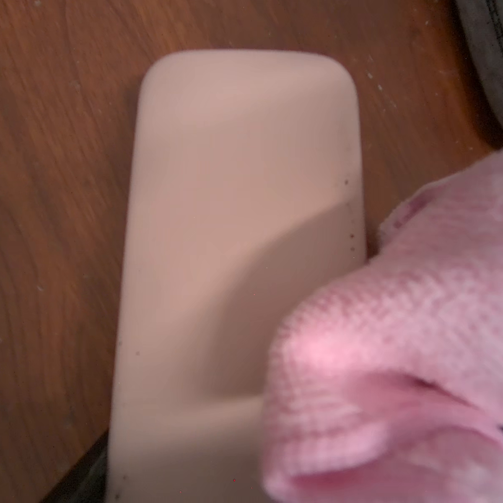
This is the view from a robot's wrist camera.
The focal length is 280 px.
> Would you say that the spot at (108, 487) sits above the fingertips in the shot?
No
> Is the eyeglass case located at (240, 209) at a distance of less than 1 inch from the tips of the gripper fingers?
No
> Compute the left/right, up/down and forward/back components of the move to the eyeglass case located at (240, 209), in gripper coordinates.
Left 0.002 m, up 0.061 m, forward 0.018 m
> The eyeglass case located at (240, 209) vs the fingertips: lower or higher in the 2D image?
Higher
